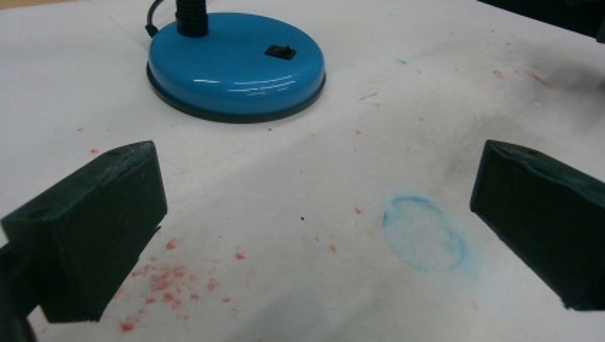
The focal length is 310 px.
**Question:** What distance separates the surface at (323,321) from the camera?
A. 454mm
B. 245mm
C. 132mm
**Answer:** C

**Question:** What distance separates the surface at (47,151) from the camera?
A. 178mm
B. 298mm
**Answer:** A

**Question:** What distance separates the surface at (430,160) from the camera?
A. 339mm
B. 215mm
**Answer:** B

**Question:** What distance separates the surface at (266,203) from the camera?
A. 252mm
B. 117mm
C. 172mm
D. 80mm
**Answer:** C

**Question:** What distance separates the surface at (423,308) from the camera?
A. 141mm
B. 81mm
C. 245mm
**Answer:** A

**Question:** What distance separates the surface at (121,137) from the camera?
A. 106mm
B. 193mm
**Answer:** B

